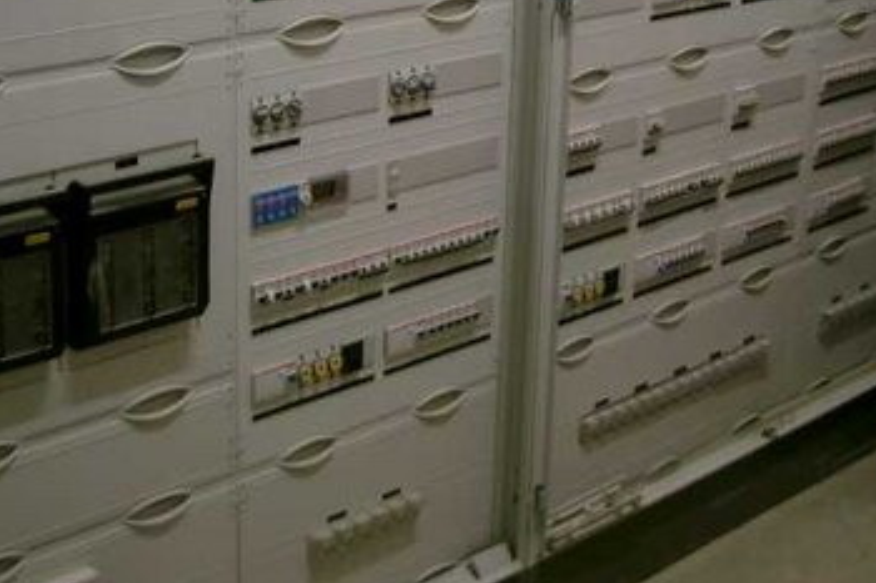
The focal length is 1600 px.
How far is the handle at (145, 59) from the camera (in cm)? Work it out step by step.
Endpoints: (112, 64), (186, 58)
True size ≈ 9.0 cm
Size in the image = √((186 − 112)² + (64 − 58)²) = 74 px
Depth = focal length × true size / size in the image = 1600 × 9.0 / 74 = 194.6 cm
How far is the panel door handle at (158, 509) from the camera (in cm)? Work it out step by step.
Endpoints: (123, 522), (192, 498)
True size ≈ 9.4 cm
Size in the image = √((192 − 123)² + (522 − 498)²) = 73 px
Depth = focal length × true size / size in the image = 1600 × 9.4 / 73 = 206.0 cm
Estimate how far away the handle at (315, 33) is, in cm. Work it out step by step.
Endpoints: (277, 35), (342, 31)
True size ≈ 8.6 cm
Size in the image = √((342 − 277)² + (35 − 31)²) = 65 px
Depth = focal length × true size / size in the image = 1600 × 8.6 / 65 = 211.7 cm
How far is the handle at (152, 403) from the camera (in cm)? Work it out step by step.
Endpoints: (122, 420), (192, 389)
True size ≈ 9.7 cm
Size in the image = √((192 − 122)² + (420 − 389)²) = 77 px
Depth = focal length × true size / size in the image = 1600 × 9.7 / 77 = 201.6 cm
